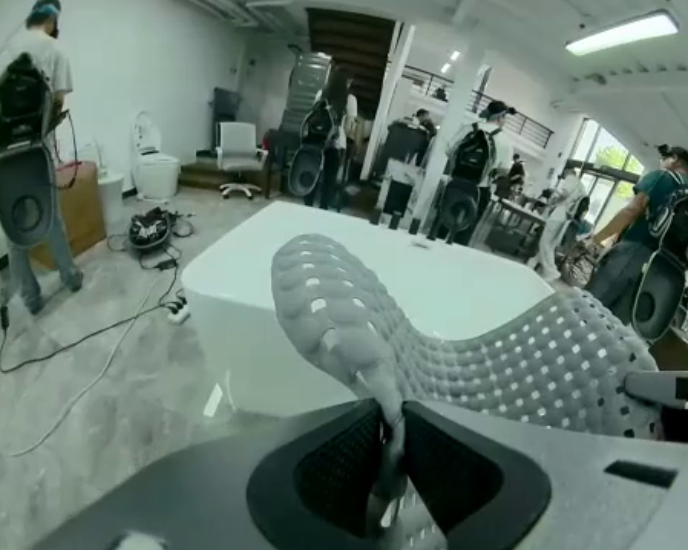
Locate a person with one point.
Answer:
[42,49]

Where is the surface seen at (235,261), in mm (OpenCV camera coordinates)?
(-299, -39, 631)

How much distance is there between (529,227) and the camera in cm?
293.7

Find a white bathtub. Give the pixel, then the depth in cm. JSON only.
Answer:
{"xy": [443, 285], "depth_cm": 74.7}

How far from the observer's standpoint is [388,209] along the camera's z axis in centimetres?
269.5

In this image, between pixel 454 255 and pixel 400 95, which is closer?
pixel 454 255

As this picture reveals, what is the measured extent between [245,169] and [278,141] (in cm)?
54.0

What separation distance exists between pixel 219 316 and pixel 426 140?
10.873ft

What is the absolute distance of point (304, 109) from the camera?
9.368 ft

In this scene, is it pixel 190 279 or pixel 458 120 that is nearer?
pixel 190 279

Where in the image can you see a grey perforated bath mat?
(520,360)

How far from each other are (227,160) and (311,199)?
3.905ft

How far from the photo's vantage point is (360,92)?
3.516 metres

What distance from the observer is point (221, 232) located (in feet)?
6.467

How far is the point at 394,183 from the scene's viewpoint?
8.350 ft

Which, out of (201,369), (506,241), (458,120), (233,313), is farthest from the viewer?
(506,241)

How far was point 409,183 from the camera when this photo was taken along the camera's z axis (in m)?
2.524

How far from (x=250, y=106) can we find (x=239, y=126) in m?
1.872

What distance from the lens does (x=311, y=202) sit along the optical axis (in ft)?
8.024

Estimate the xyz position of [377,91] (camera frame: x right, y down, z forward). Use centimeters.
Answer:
(43.4, -319.4, 343.9)
